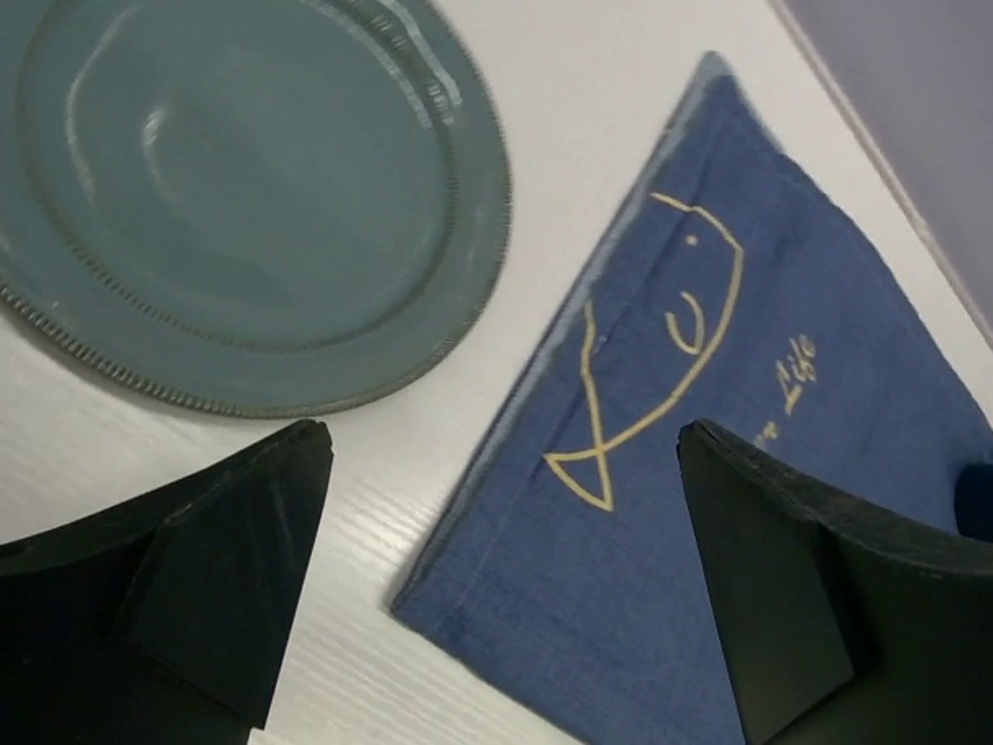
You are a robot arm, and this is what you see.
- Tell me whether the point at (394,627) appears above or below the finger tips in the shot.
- The point at (394,627) appears below the finger tips in the shot.
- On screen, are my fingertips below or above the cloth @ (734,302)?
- The fingertips appear below the cloth @ (734,302) in the image.
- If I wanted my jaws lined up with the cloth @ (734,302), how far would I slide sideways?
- 138 millimetres to the right, more or less.
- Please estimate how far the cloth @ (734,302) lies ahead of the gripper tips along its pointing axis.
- 205 millimetres in the pointing direction.
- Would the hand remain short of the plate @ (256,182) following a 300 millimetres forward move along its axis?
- No
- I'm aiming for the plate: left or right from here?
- Pretty sure it's left.
